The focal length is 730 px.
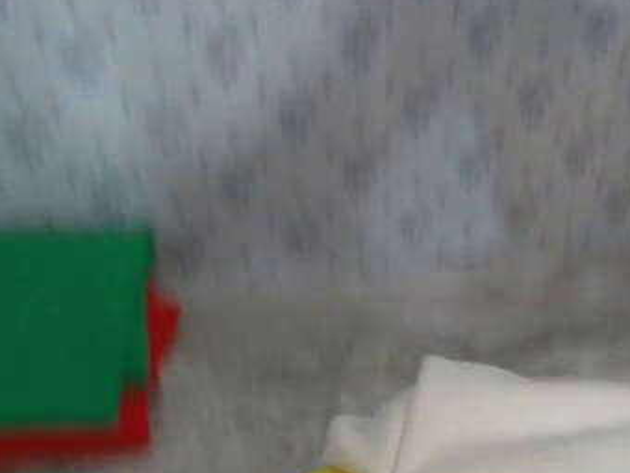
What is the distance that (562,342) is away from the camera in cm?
63.2

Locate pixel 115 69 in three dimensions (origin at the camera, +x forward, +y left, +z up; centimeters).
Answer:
(62.0, 16.5, 13.9)

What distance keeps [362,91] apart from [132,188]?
0.227m

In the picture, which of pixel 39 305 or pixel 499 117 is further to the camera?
pixel 499 117

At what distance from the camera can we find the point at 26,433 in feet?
1.719

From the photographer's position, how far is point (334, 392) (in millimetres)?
596

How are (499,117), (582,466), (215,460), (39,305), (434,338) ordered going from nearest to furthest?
(582,466) < (215,460) < (39,305) < (434,338) < (499,117)

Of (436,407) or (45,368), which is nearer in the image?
(436,407)

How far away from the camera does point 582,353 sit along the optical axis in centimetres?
61.6

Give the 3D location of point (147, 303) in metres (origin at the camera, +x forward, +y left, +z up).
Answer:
(0.624, 0.139, -0.056)

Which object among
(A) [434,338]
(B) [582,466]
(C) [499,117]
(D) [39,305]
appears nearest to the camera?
(B) [582,466]

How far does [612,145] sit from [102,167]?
50.1 centimetres

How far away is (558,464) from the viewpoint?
0.270 feet

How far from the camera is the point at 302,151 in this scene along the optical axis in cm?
68.4

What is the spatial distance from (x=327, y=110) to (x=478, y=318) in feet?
0.777

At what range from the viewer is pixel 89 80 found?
622 mm

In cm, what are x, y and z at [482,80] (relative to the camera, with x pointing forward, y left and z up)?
(67.0, -15.7, 14.6)

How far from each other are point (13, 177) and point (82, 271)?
110mm

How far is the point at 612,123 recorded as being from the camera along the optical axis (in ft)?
2.344

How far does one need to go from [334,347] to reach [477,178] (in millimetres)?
230

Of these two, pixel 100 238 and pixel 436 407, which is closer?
pixel 436 407

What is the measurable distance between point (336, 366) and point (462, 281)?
0.562 ft

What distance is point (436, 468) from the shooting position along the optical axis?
0.081m
